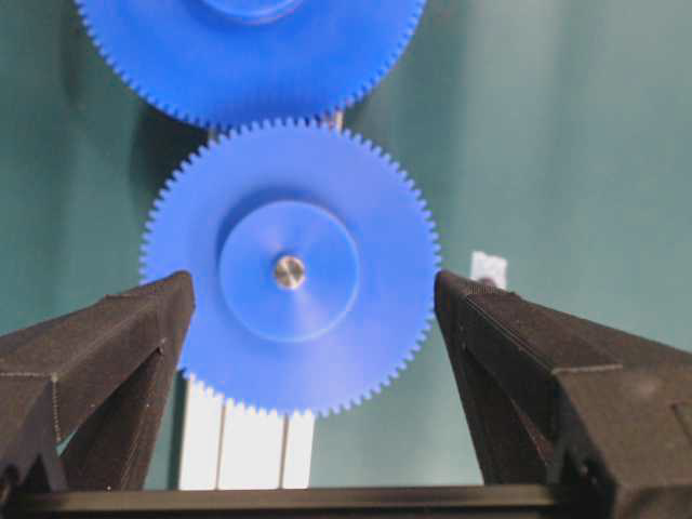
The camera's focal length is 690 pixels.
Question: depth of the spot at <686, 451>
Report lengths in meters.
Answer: 0.085

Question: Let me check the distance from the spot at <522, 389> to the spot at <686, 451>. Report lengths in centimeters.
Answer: 2.8

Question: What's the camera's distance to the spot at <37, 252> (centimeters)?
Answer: 35.4

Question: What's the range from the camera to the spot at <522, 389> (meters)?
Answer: 0.110

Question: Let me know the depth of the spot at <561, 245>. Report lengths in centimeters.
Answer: 35.9

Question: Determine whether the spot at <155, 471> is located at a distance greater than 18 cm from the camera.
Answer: Yep

